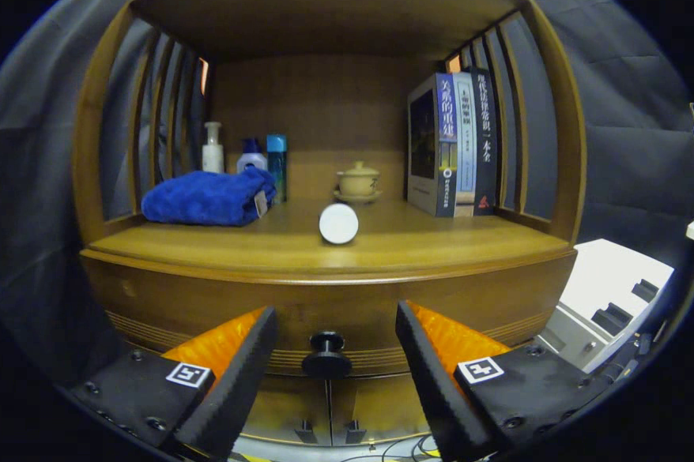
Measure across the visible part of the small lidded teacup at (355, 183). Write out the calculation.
Physical size ~ 9.2 cm
Edges: (336, 183), (378, 183)
Apparent size = 378 - 336 = 42 px
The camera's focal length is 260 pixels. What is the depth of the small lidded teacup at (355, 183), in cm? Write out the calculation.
Depth = focal length * physical size / apparent size = 260 * 9.2 / 42 = 57.0 cm
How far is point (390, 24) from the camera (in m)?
0.397
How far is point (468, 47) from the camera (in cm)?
42.9
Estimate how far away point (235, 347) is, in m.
0.095
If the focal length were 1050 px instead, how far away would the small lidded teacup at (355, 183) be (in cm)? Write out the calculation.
Depth = focal length * physical size / apparent size = 1050 * 9.2 / 42 = 230.0 cm
